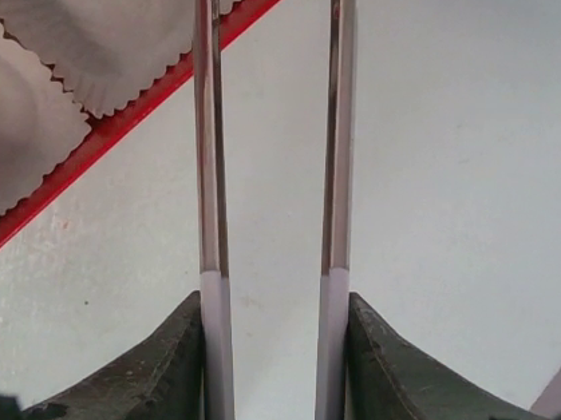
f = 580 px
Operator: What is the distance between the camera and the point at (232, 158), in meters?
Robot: The depth is 0.255 meters.
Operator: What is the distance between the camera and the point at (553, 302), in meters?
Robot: The depth is 0.329 meters.
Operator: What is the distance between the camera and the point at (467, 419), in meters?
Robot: The depth is 0.067 meters.
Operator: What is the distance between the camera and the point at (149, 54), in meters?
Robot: The depth is 0.221 meters.
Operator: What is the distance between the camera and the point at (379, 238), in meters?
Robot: The depth is 0.288 meters.
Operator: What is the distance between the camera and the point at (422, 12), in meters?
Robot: The depth is 0.238 meters.
